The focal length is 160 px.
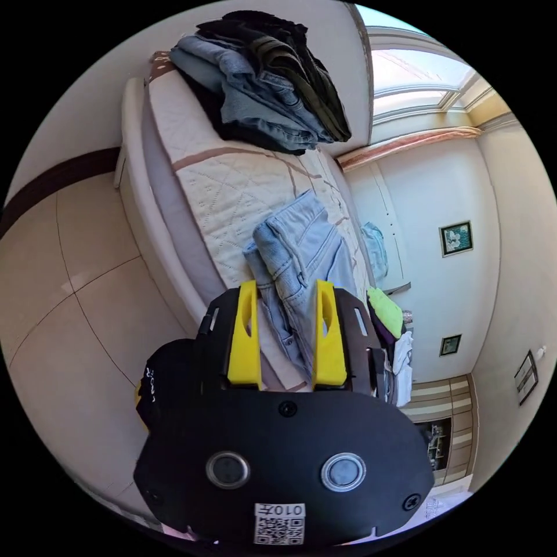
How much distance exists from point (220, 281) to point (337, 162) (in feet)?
8.100

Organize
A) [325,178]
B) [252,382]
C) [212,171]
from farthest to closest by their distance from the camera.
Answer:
[325,178] > [212,171] > [252,382]

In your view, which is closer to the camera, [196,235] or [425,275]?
[196,235]

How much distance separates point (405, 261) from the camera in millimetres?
2231

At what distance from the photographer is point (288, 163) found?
0.325 meters

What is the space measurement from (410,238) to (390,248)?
38.6 centimetres

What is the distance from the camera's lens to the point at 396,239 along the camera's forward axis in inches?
85.64

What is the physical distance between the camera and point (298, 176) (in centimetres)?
36.1

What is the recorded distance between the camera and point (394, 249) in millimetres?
2256

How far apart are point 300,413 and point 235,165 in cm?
27.2

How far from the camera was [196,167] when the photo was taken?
0.548 ft

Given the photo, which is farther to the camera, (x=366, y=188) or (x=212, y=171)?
(x=366, y=188)

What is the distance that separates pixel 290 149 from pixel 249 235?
349 mm

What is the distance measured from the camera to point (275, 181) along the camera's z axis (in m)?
0.250

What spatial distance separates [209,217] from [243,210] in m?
0.047

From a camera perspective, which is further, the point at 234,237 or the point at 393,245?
the point at 393,245

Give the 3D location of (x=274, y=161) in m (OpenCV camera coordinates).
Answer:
(-0.013, -0.238, 0.260)

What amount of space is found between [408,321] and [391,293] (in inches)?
25.95

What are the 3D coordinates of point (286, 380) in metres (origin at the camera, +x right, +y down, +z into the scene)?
(0.010, 0.177, 0.273)

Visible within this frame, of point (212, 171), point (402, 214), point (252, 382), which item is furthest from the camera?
point (402, 214)

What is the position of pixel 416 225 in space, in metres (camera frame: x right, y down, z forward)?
(2.124, -0.936, 1.917)

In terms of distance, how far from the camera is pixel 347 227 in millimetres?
846

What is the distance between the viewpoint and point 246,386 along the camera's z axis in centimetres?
6.2
